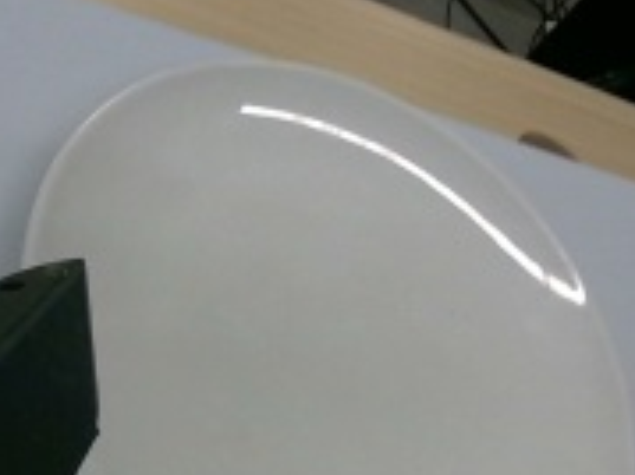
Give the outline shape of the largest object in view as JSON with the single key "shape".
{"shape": "round"}
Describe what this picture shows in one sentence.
A close view of a glossy, pale grey-white plate on a light surface, with a dark gripper part at the left edge, a light wood-coloured strip behind the plate and some dark items and cables in the top right corner.
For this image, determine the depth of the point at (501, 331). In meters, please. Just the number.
0.26
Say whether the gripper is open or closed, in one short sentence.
I can't tell for sure, because only one dark part of what looks like the gripper is in view.
